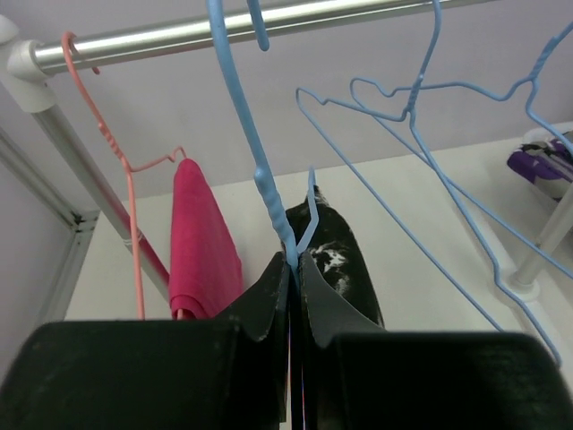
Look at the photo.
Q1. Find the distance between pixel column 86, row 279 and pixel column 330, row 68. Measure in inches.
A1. Estimated: 24.3 in.

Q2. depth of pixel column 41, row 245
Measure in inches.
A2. Roughly 28.5 in.

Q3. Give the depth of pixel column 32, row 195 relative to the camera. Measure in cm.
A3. Somewhere near 72.1 cm.

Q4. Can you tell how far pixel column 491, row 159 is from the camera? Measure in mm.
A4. 750 mm from the camera.

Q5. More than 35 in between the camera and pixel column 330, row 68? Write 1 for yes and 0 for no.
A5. 0

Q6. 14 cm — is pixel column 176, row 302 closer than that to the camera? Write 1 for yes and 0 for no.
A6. 0

